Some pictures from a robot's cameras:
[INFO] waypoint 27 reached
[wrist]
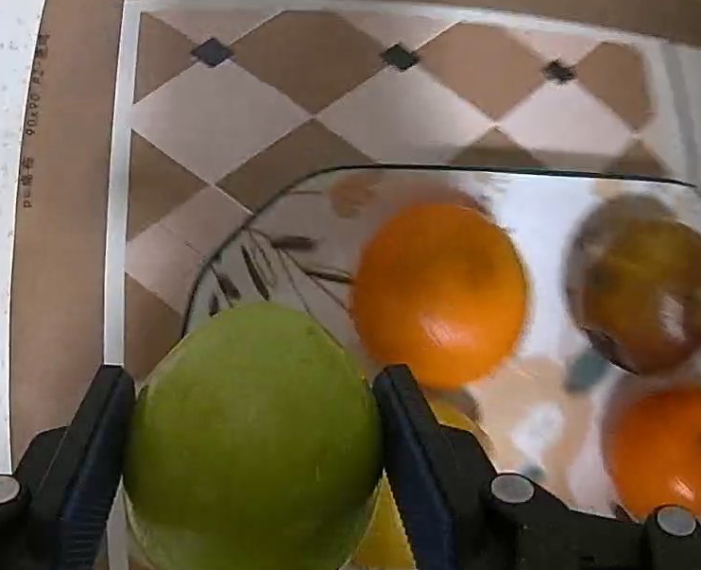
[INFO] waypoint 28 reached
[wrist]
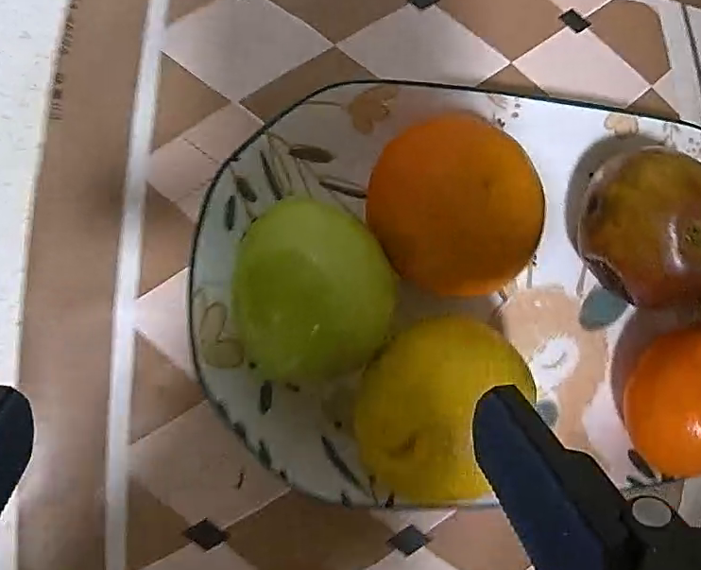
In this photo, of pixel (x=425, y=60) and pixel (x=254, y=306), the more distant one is pixel (x=425, y=60).
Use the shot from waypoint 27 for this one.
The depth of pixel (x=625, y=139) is 26.6 cm.
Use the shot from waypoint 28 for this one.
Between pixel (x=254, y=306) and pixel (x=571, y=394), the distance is 14.4 cm.
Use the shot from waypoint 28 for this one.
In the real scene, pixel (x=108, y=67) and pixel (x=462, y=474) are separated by 21.5 cm, point to point.
